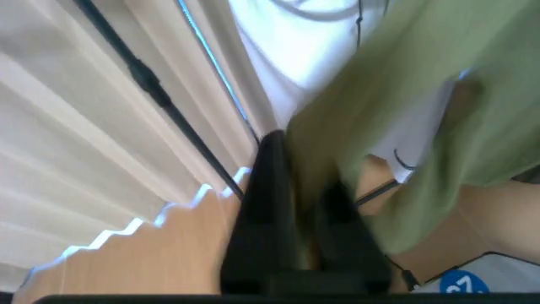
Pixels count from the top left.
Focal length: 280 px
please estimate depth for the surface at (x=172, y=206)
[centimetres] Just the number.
119.0
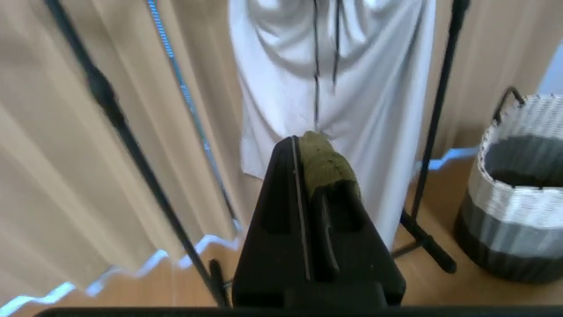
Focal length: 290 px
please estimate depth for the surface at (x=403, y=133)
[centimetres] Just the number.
44.5
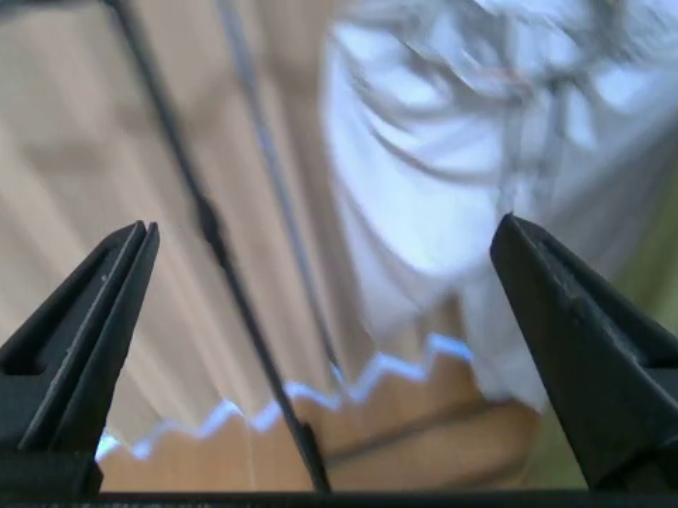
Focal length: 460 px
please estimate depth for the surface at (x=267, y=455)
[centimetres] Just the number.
113.3
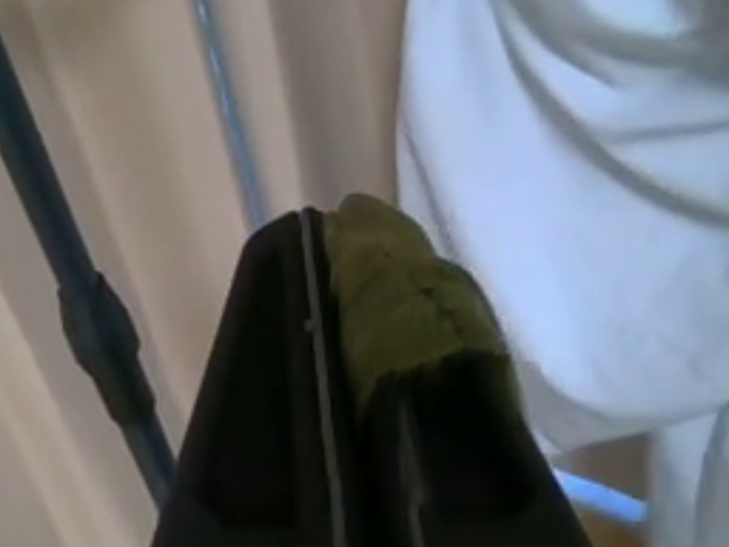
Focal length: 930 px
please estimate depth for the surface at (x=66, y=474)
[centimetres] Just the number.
85.8
